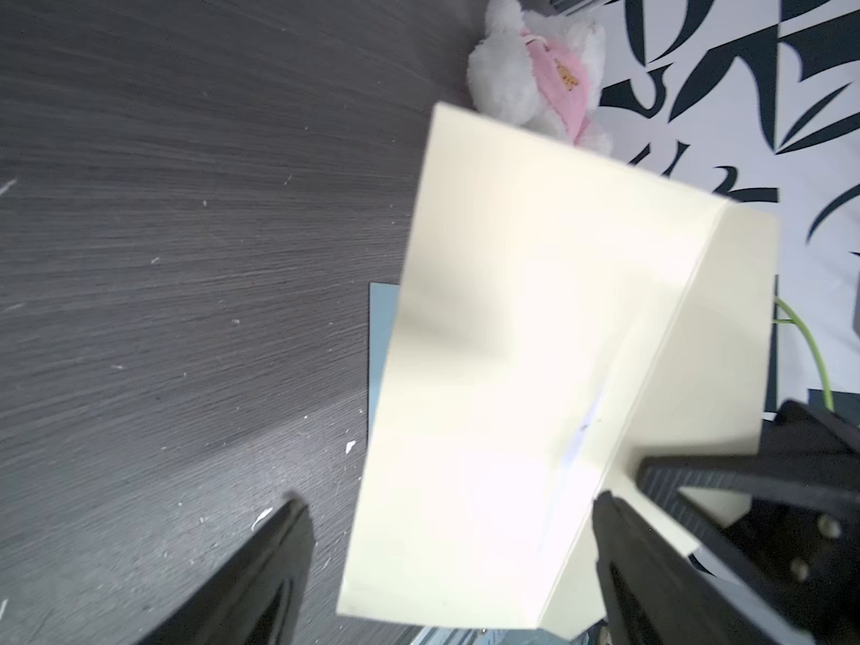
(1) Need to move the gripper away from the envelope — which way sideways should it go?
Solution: left
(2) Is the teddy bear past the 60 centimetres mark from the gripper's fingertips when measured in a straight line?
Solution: no
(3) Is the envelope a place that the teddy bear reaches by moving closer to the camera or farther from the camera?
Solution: closer
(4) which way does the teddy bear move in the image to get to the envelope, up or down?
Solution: down
